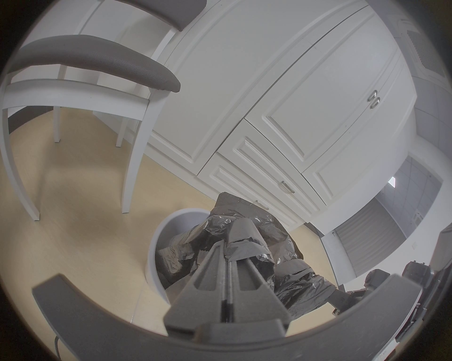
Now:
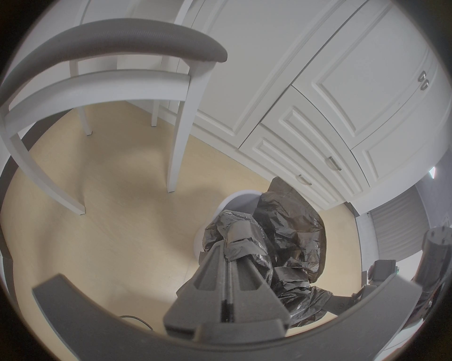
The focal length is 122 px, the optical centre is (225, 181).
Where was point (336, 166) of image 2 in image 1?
[289, 189]
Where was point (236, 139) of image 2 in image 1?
[195, 166]
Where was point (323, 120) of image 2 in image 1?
[273, 148]
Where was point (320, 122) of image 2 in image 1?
[270, 150]
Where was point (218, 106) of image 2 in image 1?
[179, 134]
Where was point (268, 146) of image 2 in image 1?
[224, 174]
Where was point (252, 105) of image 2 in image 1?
[209, 135]
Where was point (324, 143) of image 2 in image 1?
[275, 169]
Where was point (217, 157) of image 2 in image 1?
[176, 183]
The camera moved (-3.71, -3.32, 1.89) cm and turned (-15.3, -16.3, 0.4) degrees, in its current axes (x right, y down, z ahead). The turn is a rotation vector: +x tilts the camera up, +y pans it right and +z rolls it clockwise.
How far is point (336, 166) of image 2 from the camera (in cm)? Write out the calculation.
In image 1: (289, 189)
Lens distortion: too large to triangulate
Estimated depth: about 45.7 cm
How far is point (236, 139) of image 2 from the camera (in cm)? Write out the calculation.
In image 1: (195, 166)
Lens distortion: small
With the camera's turn undone = (195, 166) rotated by (15.3, 16.3, -0.4) degrees = (229, 132)
Disparity in x = 229 - 236 = -7 px, too small to triangulate
Estimated depth: about 55.5 cm
